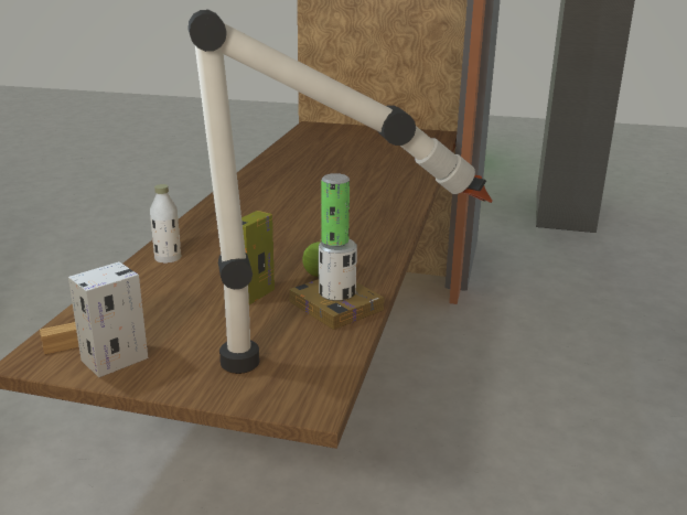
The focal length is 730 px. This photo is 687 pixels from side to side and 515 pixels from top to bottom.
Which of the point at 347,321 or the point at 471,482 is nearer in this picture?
the point at 347,321

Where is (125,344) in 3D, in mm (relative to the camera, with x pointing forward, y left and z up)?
(1251, 378, -151)

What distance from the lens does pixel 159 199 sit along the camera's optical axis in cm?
161.9

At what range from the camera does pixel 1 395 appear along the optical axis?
222.5 cm

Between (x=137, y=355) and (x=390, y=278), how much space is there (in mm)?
588

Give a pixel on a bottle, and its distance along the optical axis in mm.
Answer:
(164, 226), 1631 mm

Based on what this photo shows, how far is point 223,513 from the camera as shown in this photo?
1.792m

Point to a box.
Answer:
(108, 318)

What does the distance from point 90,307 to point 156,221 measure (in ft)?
1.556

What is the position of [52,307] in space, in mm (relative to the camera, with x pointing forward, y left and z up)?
(2752, 1111, -189)

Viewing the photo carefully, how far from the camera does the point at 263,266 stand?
149.2cm

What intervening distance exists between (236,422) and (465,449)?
1055 millimetres

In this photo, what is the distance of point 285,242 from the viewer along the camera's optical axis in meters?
1.788

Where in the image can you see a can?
(335, 210)

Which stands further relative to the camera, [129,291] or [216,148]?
[129,291]

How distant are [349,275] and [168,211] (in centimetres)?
47.2

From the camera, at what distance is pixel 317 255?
5.135ft

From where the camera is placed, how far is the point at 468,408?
220.7 centimetres

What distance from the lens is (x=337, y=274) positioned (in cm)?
141.0

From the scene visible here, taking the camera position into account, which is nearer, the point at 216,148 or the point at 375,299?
the point at 216,148
